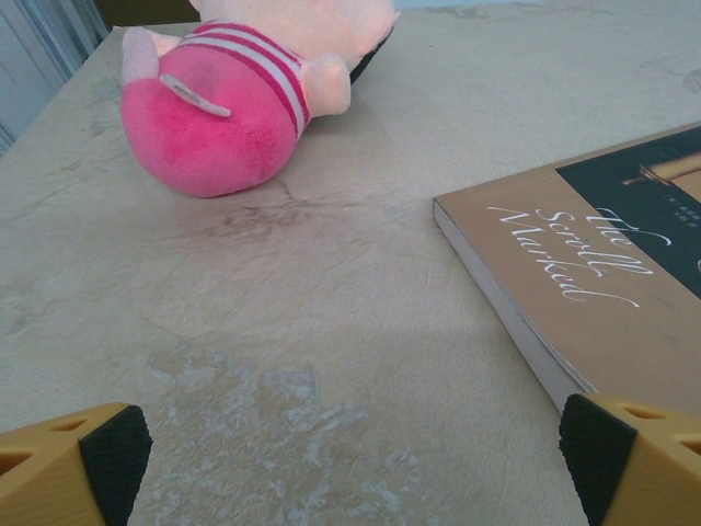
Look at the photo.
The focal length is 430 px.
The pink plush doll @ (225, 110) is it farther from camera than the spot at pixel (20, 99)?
no
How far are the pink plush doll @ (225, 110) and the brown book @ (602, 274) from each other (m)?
approx. 0.171 m
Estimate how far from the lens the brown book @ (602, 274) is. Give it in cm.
approx. 16.7 cm
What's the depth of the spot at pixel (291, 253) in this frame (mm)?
approx. 210 mm
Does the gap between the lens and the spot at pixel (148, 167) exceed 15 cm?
yes
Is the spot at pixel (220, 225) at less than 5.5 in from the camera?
no
